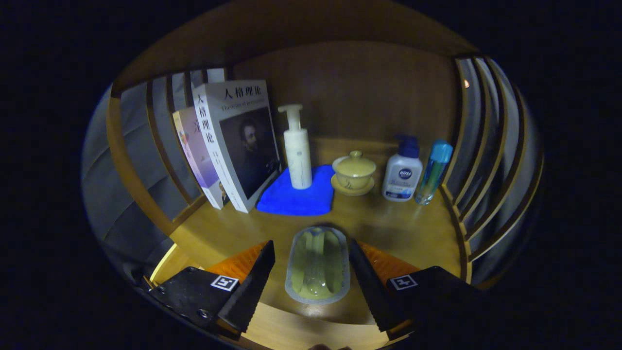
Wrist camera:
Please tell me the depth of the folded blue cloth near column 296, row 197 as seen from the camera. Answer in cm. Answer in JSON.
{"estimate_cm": 28.7}
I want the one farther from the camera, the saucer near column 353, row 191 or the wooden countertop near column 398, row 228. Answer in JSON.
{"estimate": "saucer"}
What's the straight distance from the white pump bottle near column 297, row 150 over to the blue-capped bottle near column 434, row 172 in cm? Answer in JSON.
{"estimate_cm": 24.4}
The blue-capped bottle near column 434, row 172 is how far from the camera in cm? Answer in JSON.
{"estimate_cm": 21.4}
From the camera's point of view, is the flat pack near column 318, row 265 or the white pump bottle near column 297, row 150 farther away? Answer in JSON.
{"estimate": "white pump bottle"}
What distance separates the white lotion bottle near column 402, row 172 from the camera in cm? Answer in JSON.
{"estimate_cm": 23.4}
